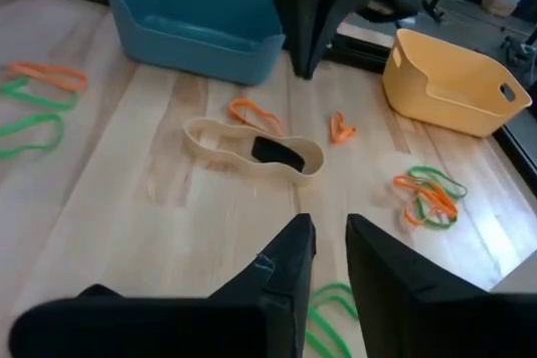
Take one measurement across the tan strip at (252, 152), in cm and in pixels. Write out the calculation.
Actual size ~ 14.3 cm
Edge pixels: (184, 138), (321, 166)
Size in pixels = sqrt((321 - 184)**2 + (166 - 138)**2) = 140 px
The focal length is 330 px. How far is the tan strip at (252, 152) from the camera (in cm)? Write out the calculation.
Distance from the camera = focal length * actual size / size in pixels = 330 * 14.3 / 140 = 33.7 cm
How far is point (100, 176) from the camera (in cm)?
27.4
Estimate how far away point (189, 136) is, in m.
0.322
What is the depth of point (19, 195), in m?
0.243
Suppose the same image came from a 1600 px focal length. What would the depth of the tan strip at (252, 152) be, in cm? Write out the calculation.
Distance from the camera = focal length * actual size / size in pixels = 1600 * 14.3 / 140 = 163.4 cm
